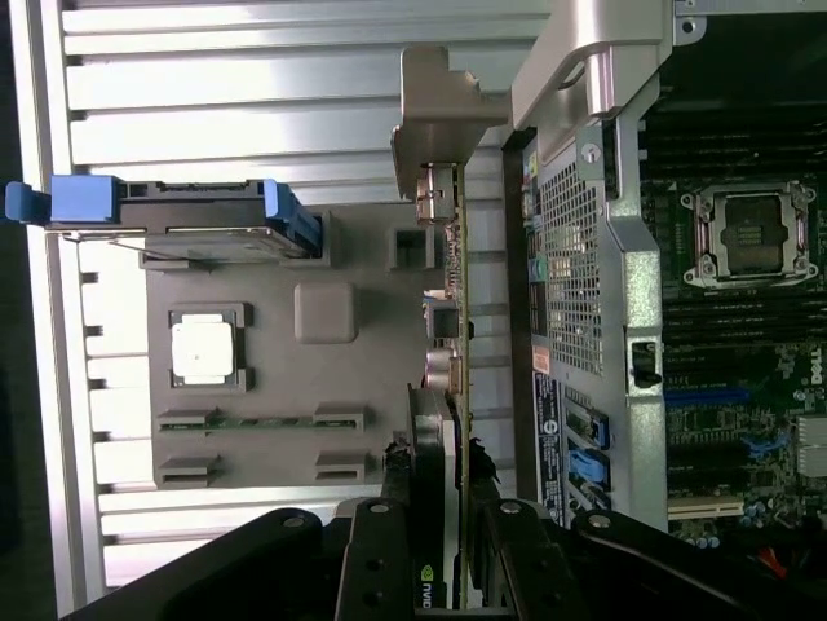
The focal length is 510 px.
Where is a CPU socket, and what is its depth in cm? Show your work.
Location: (751, 225)
Opposite edges: (696, 238), (807, 232)
Size in pixels = √((807 - 696)² + (238 - 232)²) = 111 px
Real size ≈ 8.4 cm
Distance = focal length × real size / size in pixels = 510 × 8.4 / 111 = 38.6 cm
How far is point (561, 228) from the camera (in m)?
0.30
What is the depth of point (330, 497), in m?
0.39
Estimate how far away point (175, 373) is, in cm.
36.0
